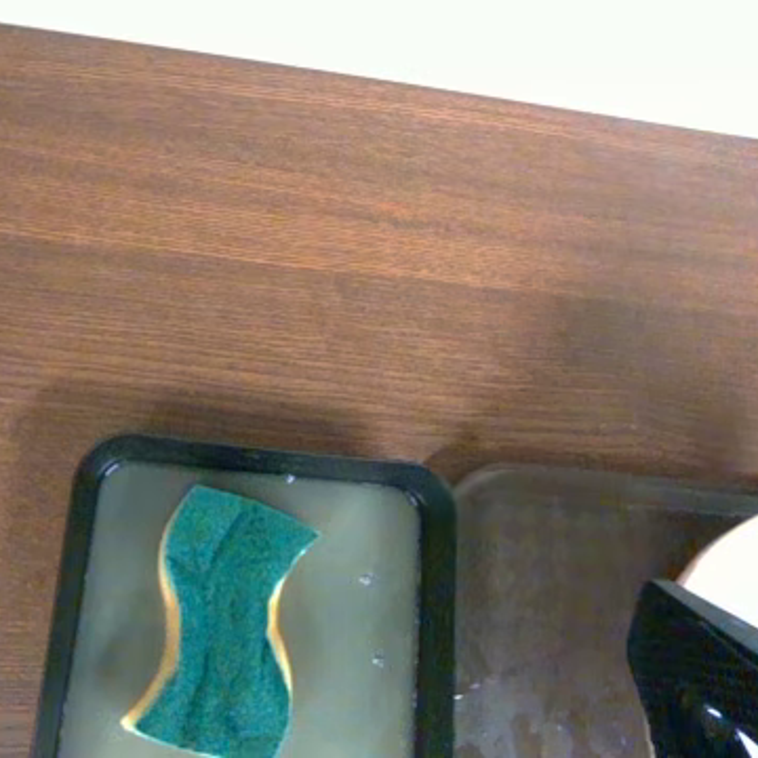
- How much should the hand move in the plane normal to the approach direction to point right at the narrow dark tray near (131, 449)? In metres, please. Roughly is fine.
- Left 0.09 m / down 0.11 m.
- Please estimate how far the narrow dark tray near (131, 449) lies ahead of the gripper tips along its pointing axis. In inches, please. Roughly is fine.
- ~9 in.
